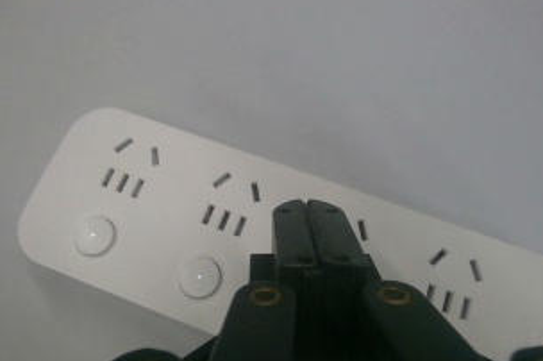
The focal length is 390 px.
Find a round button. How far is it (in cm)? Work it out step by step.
Location: (95, 229)
Endpoints: (75, 236), (115, 236)
Apparent size = 115 − 75 = 40 px
Actual size ≈ 1.5 cm
Distance = focal length × actual size ÷ apparent size = 390 × 1.5 ÷ 40 = 14.6 cm
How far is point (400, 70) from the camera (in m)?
0.199
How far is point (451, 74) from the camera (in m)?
0.198
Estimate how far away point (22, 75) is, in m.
0.201
